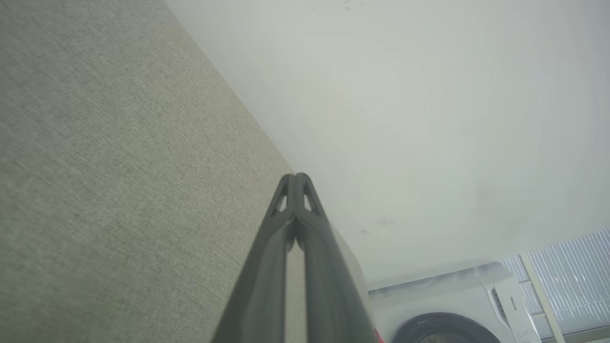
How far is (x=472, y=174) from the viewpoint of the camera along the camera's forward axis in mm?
753

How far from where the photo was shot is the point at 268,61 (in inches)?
21.87

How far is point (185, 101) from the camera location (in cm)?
25.8

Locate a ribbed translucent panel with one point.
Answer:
(567, 276)

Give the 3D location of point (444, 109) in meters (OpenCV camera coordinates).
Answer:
(0.380, -0.146, 0.627)

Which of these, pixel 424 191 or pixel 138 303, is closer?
pixel 138 303

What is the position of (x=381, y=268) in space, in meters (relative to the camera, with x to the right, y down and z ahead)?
(0.348, 0.480, 1.051)

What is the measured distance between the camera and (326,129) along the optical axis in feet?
2.160

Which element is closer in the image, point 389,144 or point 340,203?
point 389,144

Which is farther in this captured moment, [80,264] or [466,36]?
[466,36]

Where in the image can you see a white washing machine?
(457, 309)

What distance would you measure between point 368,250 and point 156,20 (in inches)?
39.00

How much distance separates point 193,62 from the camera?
0.309m

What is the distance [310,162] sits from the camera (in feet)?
2.368

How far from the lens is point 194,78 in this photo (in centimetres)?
29.3

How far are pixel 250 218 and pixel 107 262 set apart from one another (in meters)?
0.147

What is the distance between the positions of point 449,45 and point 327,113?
12.83 inches

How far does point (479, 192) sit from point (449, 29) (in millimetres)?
566

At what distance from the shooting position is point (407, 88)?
1.945 ft
